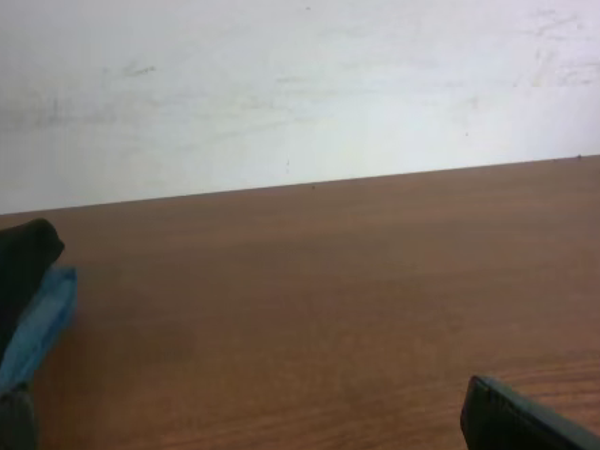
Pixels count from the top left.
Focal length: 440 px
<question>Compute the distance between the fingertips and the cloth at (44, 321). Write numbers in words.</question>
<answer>Twelve inches.</answer>
